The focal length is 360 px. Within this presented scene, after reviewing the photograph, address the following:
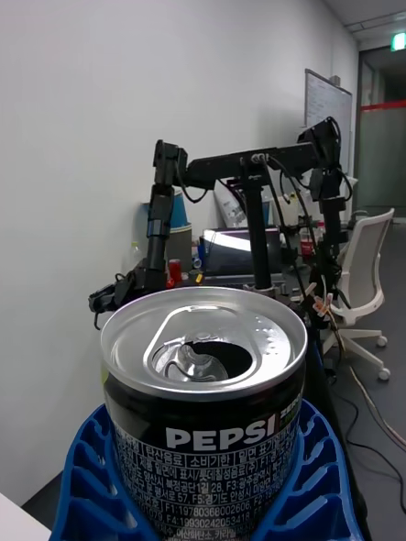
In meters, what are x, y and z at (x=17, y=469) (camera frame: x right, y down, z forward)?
(-0.711, 0.766, 1.340)

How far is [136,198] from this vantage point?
5.818 feet

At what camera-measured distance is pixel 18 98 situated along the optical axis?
4.134 ft

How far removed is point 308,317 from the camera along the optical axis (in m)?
0.683

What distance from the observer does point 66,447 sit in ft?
4.995

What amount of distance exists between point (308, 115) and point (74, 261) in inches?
91.88

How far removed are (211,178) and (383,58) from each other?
21.668ft

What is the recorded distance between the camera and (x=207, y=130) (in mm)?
2252

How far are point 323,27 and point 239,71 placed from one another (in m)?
2.225

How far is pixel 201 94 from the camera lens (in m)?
2.168

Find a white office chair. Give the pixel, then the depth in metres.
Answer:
(364,270), 2.059 metres

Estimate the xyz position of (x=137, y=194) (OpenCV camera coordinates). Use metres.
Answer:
(-0.323, -0.370, 1.777)

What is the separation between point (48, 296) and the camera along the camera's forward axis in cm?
140.6

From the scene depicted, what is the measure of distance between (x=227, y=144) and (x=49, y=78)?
1351mm

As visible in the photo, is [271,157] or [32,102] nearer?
[271,157]

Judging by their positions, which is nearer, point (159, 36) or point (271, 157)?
point (271, 157)

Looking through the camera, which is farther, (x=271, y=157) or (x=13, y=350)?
(x=13, y=350)

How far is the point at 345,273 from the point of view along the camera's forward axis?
6.251ft
